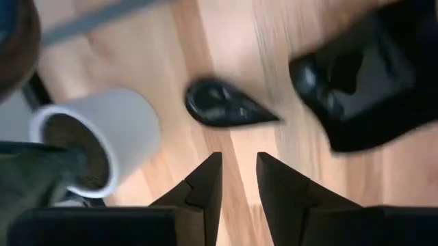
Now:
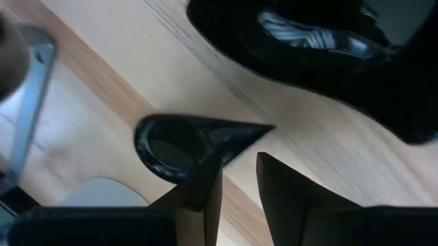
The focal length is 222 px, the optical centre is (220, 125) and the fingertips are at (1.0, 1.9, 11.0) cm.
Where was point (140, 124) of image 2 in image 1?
[196, 80]
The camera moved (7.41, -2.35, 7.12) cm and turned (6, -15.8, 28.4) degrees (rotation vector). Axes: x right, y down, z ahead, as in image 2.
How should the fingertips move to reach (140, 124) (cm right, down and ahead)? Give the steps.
In image 1: (196, 80)
Lens distortion: small
With the camera's turn undone = (196, 80) rotated by (-6, 15.8, -28.4) degrees = (242, 105)
Disparity in x = 242 - 140 = 102 px
Pixels from centre = 242 - 220 = 22 px
Depth = (focal length * move right - pixels from centre * move ahead) / disparity = (222 * 7.41 - 22 * 7.12) / 102 = (1645.02 - 156.64) / 102 = 1488.38 / 102 = 14.6 cm
Right of the camera = (x - centre x) * depth / focal length = (140 - 220) * 14.6 / 222 = -5.3 cm
Down from the camera = (y - centre y) * depth / focal length = (124 - 125) * 14.6 / 222 = -0.1 cm
Offset = (right, down, depth) - fingertips = (-5.3, -0.1, 14.6) - (1.0, 1.9, 11.0) = (-6.3, -2.0, 3.6) cm
Would closing now pinch that exact spot? no
